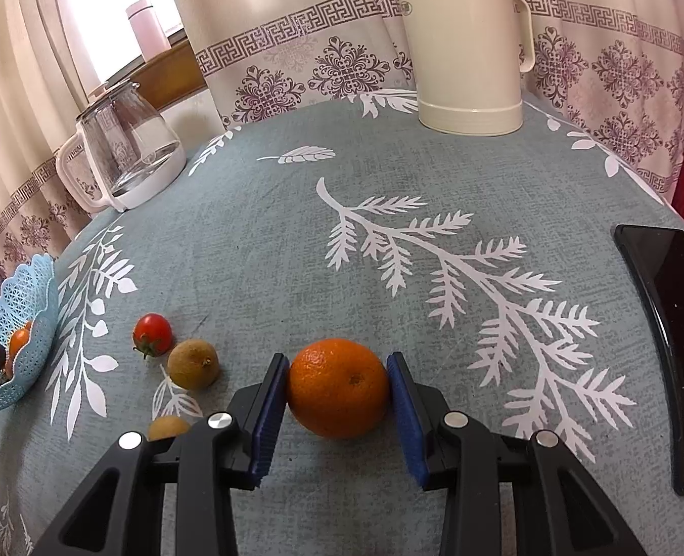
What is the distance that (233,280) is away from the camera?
0.204m

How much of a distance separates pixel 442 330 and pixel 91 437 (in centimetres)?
22.8

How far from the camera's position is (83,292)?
26.5cm

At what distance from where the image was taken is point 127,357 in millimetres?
180

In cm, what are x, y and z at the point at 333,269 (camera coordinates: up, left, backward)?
(0.5, 0.5, -18.4)

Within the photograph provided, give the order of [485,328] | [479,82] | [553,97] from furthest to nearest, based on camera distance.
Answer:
[553,97], [479,82], [485,328]

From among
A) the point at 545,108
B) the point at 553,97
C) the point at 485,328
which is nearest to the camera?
the point at 485,328

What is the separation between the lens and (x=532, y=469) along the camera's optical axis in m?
0.055

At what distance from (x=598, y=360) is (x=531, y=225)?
0.097 meters

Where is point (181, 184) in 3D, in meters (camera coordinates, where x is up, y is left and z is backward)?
(0.127, 0.217, -0.370)

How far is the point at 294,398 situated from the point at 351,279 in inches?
3.35

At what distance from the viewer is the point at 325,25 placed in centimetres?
39.1

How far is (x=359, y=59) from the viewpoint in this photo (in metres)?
0.427

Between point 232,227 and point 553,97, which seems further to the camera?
point 553,97

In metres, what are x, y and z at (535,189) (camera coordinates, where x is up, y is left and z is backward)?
(0.065, -0.143, -0.192)

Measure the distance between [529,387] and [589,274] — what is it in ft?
0.263

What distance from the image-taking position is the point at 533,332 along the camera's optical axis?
0.405ft

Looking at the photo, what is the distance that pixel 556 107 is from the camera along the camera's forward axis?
38.7cm

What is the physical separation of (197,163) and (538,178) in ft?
1.454

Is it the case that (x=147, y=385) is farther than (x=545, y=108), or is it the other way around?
(x=545, y=108)

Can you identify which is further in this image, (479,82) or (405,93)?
(405,93)

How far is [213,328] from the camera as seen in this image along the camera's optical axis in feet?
0.586

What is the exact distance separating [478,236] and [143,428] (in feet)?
0.750
